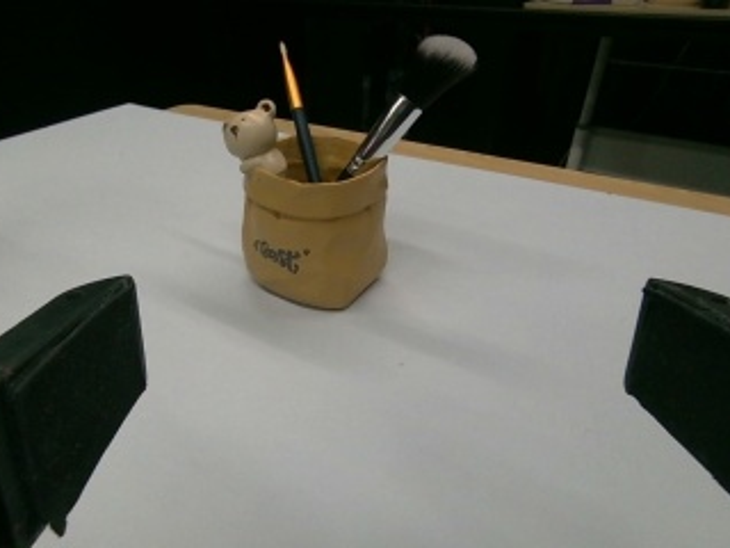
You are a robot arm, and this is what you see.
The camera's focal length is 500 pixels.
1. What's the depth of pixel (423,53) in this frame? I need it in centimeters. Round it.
About 23 cm
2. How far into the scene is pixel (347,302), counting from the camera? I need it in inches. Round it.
About 11 in
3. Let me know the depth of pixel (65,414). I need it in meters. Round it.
About 0.06 m
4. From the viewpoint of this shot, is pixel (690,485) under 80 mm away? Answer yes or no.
No
